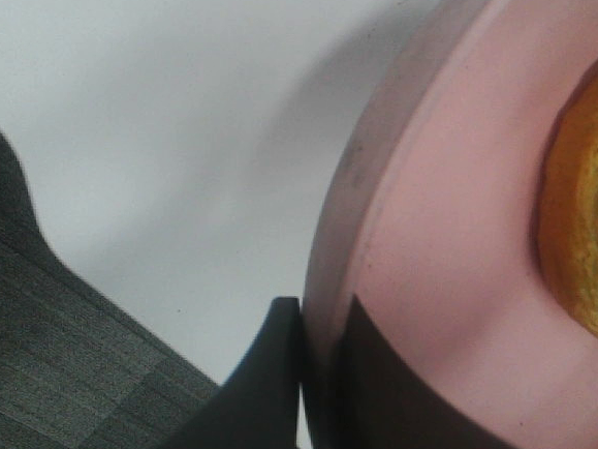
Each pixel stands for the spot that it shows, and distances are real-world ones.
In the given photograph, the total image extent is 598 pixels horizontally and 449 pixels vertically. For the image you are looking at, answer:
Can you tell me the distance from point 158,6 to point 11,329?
39.28 inches

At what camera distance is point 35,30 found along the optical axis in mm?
179

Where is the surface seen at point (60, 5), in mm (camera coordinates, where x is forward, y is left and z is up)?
(180, 84, 77)

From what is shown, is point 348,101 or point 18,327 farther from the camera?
point 18,327

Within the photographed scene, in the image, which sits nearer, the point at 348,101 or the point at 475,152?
the point at 475,152

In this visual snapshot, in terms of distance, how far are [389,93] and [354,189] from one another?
0.77 inches

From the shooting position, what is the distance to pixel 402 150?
8.3 centimetres

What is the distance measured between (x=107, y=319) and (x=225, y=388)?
1.082m

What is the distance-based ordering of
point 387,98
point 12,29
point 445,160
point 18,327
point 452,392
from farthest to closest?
1. point 18,327
2. point 12,29
3. point 452,392
4. point 445,160
5. point 387,98

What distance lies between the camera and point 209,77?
8.18 inches

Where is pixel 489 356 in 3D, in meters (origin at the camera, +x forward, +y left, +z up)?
(0.154, -0.055, -0.038)

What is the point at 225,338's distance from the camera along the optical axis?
0.250m

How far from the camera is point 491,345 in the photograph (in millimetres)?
154

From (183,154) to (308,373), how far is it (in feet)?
0.440

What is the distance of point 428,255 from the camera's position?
0.133 metres

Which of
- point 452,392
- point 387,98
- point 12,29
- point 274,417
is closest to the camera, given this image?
point 274,417

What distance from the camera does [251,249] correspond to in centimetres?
24.1

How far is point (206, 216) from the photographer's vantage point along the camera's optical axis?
0.741ft

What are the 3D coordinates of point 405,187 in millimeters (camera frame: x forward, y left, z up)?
(120, -25, 9)

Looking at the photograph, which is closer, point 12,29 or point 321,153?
point 12,29

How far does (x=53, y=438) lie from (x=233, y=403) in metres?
1.239

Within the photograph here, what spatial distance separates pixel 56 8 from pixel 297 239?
0.138 metres

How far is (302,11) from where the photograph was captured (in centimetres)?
21.5
